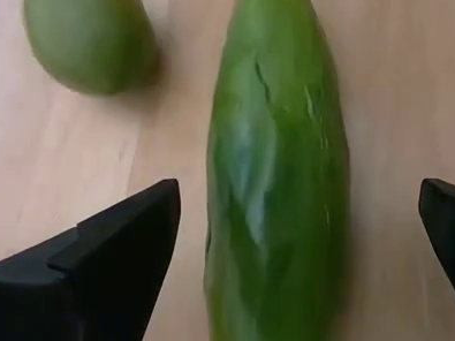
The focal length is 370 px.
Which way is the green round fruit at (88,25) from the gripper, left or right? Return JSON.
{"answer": "left"}
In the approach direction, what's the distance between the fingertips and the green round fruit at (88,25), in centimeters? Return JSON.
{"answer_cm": 4.2}
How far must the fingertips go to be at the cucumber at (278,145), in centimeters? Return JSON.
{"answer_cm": 1.8}
